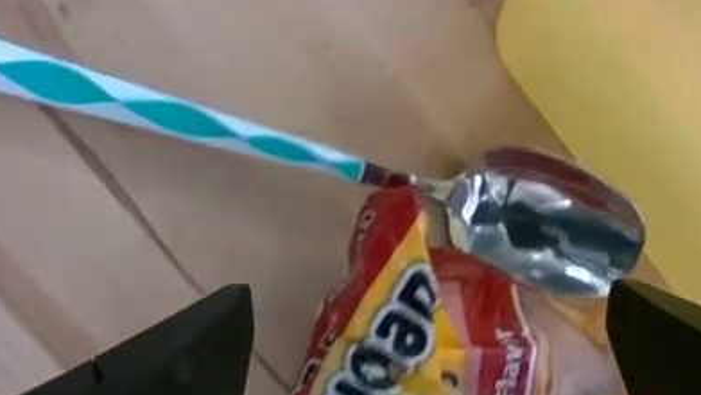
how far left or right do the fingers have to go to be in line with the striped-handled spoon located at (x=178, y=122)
Left: 6.9 centimetres

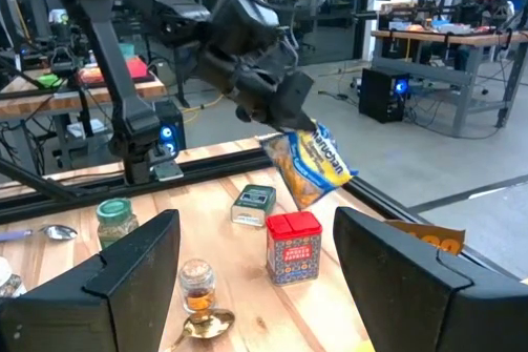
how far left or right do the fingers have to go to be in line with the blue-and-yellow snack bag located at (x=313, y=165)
Right: 10.7 centimetres

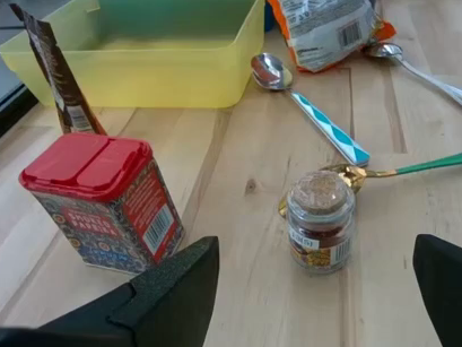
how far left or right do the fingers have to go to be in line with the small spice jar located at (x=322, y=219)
Right: 1.0 centimetres

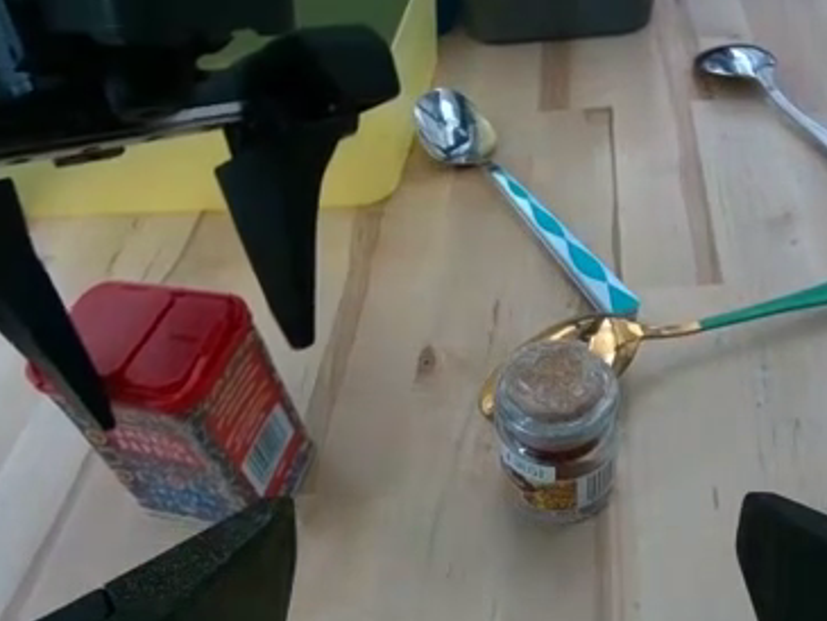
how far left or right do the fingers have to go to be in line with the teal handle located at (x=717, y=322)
Right: 9.5 centimetres

